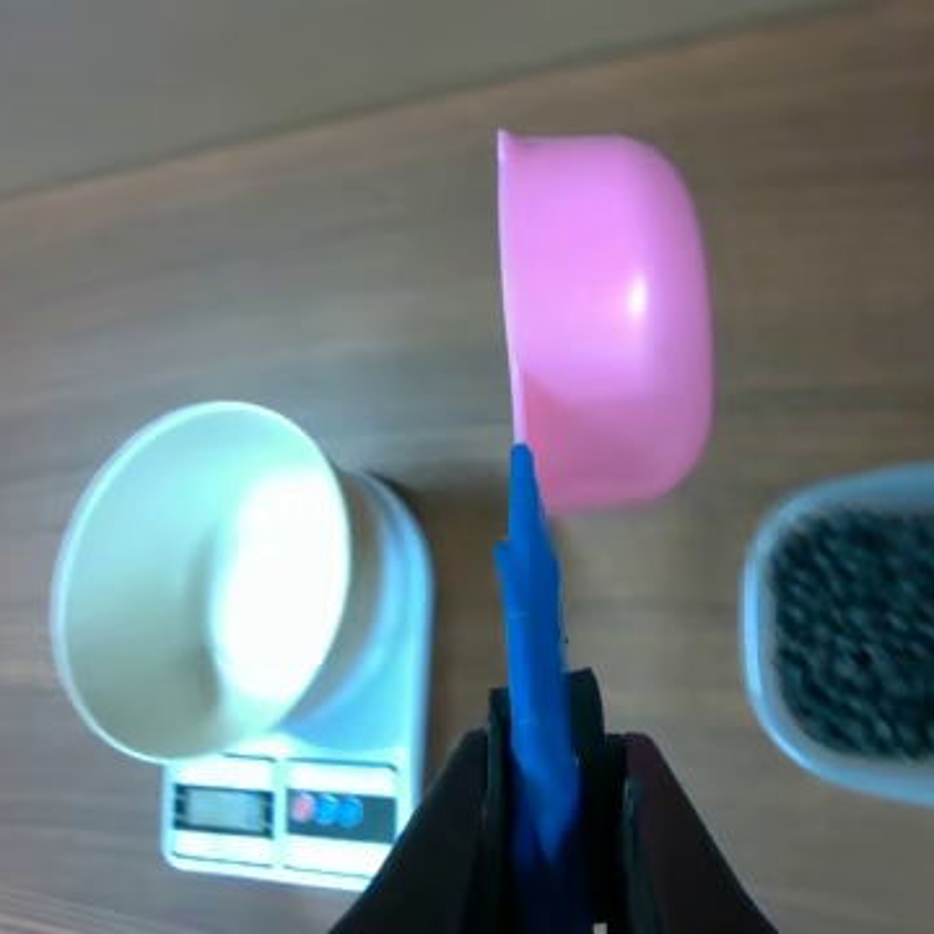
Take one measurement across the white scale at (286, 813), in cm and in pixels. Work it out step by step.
Real span ≈ 18.7 cm
Edges: (236, 875), (429, 573)
Apparent span = sqrt((429 - 236)^2 + (875 - 573)^2) = 358 px
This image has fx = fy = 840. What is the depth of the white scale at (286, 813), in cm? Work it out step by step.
Distance from the camera = focal length * real span / apparent span = 840 * 18.7 / 358 = 43.9 cm
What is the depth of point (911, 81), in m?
0.444
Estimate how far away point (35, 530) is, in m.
0.574
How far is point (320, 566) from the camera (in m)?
0.443
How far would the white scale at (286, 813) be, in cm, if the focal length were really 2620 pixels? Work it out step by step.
Distance from the camera = focal length * real span / apparent span = 2620 * 18.7 / 358 = 136.9 cm
